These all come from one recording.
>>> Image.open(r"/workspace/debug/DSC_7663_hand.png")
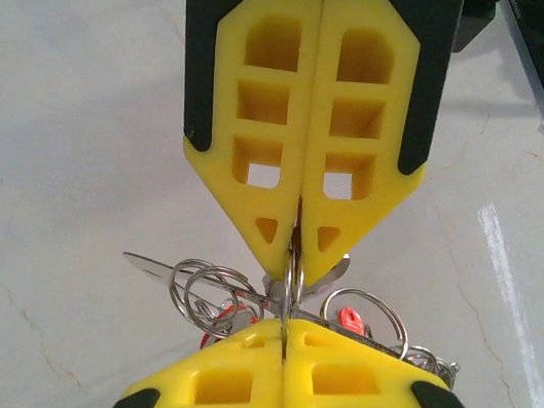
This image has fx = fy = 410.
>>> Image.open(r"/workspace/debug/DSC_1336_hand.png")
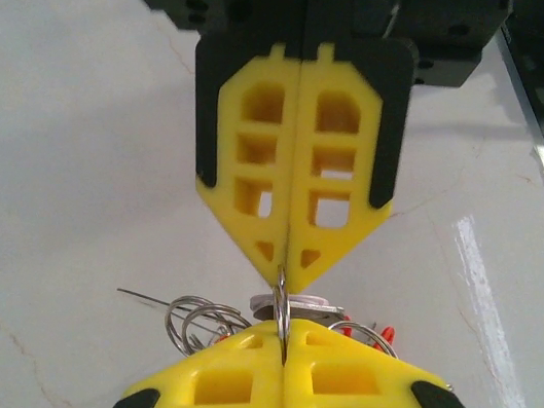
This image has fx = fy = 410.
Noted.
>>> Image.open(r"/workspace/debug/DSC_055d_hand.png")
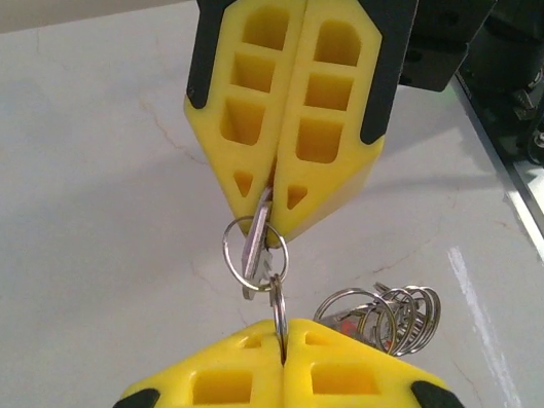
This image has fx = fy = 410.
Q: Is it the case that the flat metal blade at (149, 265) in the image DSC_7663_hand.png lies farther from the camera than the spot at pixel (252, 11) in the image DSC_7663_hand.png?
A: Yes.
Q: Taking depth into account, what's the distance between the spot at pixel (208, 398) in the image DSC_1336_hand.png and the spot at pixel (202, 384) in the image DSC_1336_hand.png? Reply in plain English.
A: I get 0.3 centimeters.
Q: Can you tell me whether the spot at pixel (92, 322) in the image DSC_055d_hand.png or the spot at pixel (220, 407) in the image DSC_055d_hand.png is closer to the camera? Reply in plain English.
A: Going with the spot at pixel (220, 407) in the image DSC_055d_hand.png.
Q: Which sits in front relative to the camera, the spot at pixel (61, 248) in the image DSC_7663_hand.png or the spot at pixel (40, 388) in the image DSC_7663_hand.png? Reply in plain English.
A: It looks like the spot at pixel (40, 388) in the image DSC_7663_hand.png is nearer.
